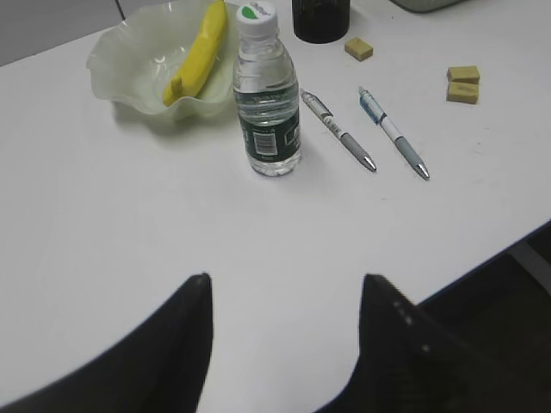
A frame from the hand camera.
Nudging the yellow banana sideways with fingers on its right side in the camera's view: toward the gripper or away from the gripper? Away from the gripper
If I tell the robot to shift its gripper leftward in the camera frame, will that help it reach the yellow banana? Yes
